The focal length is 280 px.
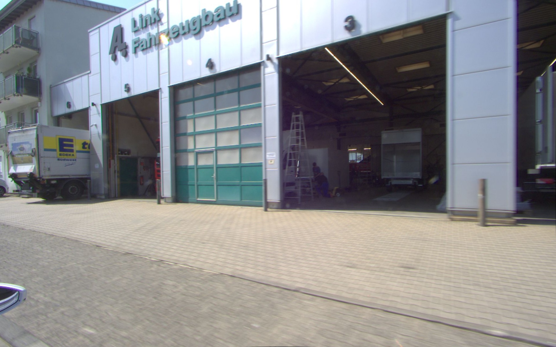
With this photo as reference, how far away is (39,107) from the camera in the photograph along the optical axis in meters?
18.5

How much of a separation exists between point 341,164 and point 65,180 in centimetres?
1636

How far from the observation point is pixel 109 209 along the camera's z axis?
10.5 metres

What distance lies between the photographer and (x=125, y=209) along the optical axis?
33.9 feet

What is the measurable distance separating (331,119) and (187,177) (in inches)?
886

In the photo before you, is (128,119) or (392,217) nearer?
(392,217)

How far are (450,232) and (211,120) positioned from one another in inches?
344

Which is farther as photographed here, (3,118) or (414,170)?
(3,118)

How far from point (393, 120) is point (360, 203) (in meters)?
20.0

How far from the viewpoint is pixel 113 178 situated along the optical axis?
1592cm

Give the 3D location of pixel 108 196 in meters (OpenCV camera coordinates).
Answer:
(-8.91, 0.87, 14.91)

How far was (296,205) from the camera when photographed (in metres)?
10.3

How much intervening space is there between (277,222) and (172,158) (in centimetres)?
674

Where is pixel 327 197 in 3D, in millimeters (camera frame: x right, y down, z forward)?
(2371, 859, 13696)

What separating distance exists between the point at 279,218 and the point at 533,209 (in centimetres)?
754

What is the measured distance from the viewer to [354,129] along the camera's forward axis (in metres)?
29.9

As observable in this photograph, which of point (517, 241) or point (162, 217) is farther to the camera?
point (162, 217)

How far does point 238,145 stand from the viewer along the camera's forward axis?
1035 cm

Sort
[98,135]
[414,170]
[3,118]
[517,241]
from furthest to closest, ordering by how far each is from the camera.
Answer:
1. [3,118]
2. [414,170]
3. [98,135]
4. [517,241]

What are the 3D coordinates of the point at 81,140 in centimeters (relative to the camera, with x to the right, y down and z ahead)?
(-1052, -200, 1517)

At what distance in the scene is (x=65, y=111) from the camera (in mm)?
16842

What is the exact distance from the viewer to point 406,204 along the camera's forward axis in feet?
34.2

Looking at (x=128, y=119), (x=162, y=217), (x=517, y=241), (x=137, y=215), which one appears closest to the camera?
(x=517, y=241)
